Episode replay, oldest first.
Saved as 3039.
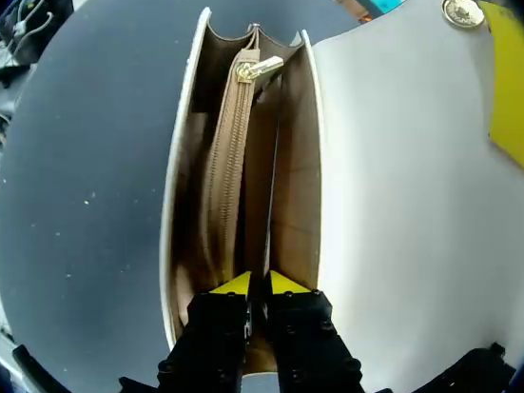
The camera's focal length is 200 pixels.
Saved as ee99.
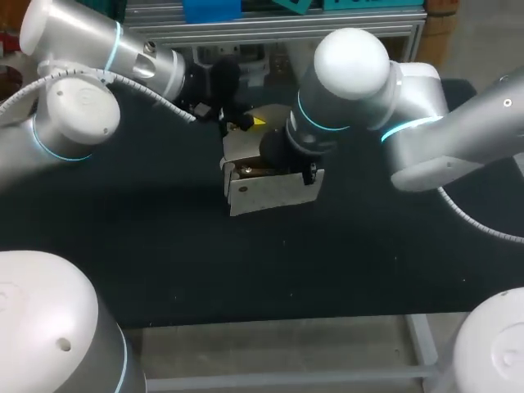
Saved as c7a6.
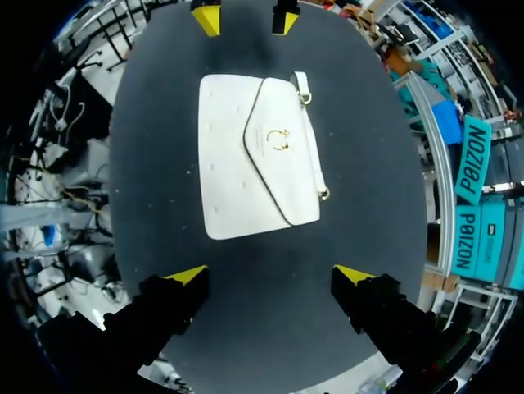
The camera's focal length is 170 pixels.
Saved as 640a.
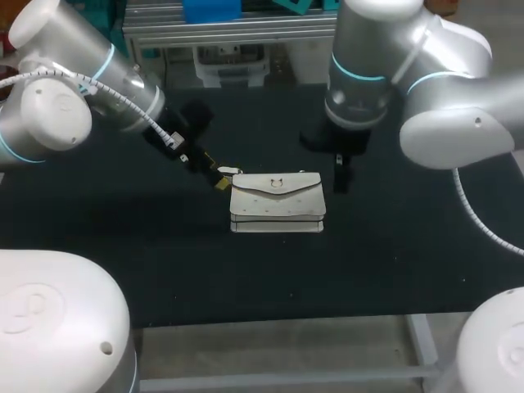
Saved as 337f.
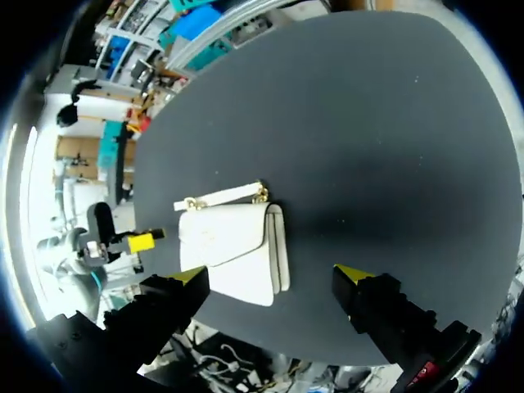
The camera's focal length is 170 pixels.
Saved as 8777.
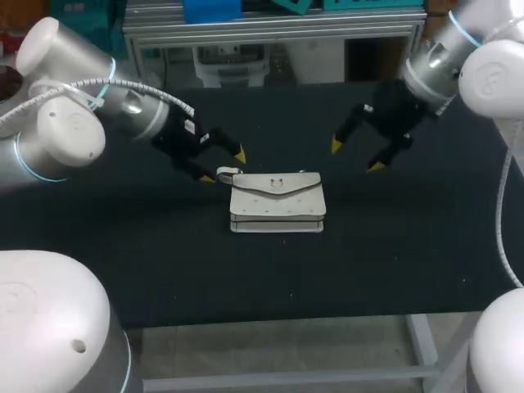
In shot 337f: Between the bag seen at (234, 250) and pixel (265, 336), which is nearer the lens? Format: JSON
{"estimate": "bag seen at (234, 250)"}
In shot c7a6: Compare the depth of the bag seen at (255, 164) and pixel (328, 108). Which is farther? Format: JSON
{"estimate": "pixel (328, 108)"}
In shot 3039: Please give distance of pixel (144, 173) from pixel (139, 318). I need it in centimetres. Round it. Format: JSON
{"estimate_cm": 14}
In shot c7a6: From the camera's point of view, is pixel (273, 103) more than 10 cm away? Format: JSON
{"estimate": true}
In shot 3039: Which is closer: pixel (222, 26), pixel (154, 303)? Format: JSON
{"estimate": "pixel (154, 303)"}
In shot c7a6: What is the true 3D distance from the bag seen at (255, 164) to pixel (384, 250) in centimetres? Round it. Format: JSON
{"estimate_cm": 31}
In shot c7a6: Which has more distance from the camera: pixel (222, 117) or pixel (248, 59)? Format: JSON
{"estimate": "pixel (248, 59)"}
